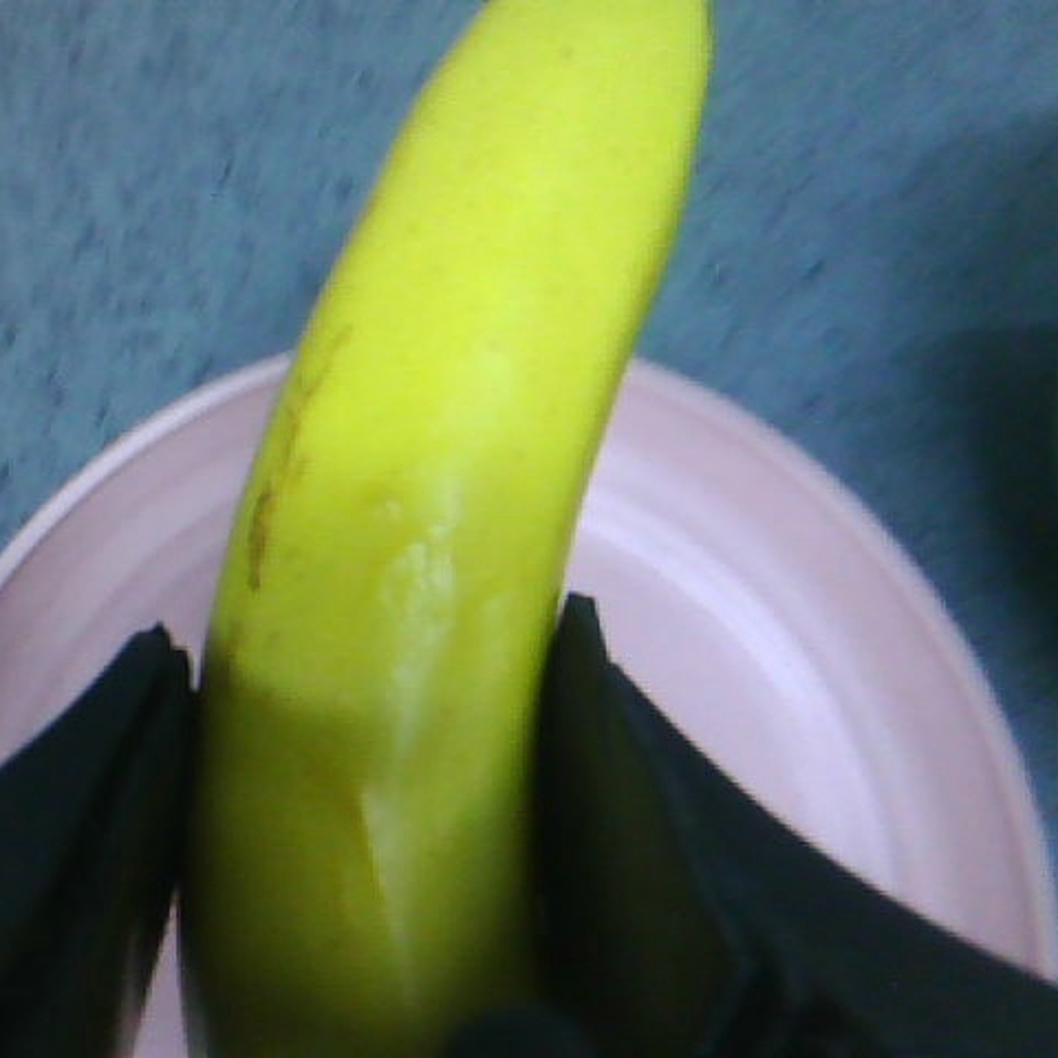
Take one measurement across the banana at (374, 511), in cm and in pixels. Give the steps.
Actual size ≈ 3.5 cm
Edge pixels: (247, 487), (568, 549)
Size in pixels = √((568 - 247)² + (549 - 487)²) = 327 px
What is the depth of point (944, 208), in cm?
27.0
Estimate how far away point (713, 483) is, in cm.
20.8
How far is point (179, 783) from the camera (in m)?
0.111
